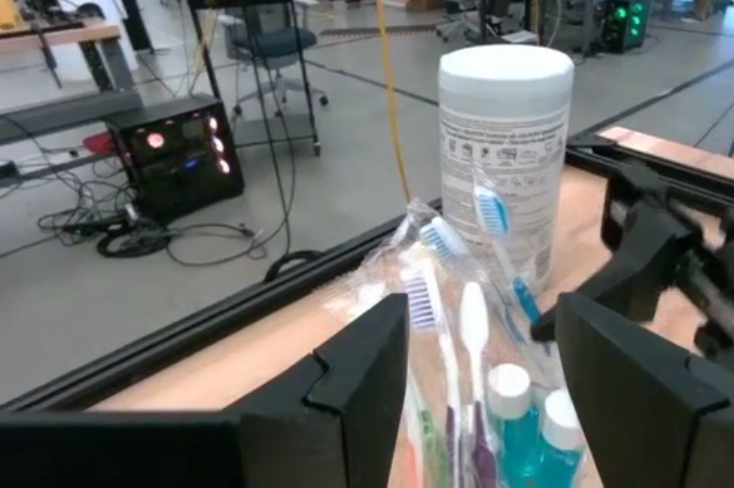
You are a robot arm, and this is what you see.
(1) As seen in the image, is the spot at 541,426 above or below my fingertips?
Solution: Below.
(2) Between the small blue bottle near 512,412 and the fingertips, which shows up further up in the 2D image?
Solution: The fingertips.
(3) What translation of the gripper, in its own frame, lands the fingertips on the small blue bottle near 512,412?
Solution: 30 millimetres to the right, 123 millimetres down and 107 millimetres forward.
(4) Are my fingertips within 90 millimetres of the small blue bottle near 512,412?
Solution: No.
